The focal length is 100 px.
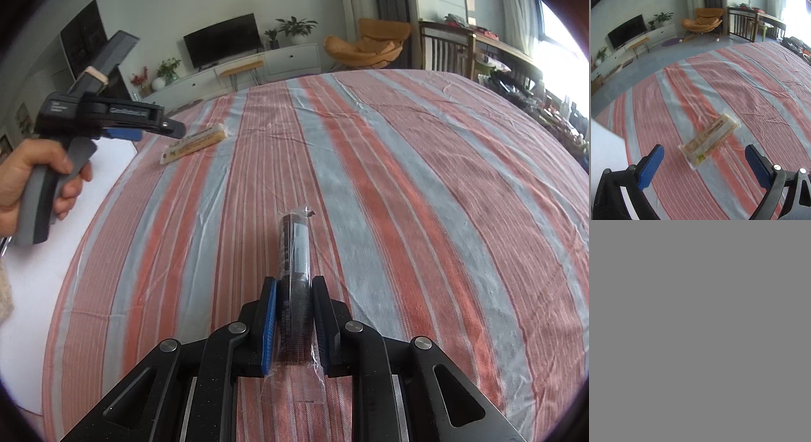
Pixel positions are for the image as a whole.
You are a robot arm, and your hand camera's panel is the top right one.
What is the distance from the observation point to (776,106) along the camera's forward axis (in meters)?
0.169

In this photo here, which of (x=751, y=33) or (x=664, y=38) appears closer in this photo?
(x=751, y=33)

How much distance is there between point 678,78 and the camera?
0.790 ft

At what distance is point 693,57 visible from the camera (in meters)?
0.298

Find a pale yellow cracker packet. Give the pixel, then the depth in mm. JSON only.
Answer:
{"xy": [712, 137], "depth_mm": 137}

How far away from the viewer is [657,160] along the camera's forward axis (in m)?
0.090

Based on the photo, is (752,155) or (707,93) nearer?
(752,155)

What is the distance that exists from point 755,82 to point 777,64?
167 millimetres

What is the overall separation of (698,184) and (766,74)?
0.291m

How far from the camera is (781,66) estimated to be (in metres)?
0.251

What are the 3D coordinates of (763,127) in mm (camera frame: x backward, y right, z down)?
(-152, 105, 27)

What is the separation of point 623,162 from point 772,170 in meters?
0.201

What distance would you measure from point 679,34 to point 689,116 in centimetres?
263.5

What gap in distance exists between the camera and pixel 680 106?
0.192 m

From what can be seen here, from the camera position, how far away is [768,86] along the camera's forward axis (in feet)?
0.661

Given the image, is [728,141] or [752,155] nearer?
[752,155]

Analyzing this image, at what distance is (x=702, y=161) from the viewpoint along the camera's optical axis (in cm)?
13.4

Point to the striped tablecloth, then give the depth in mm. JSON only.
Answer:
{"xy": [770, 94], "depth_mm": 188}

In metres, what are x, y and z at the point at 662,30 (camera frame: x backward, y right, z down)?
(-1.729, -0.870, -1.794)
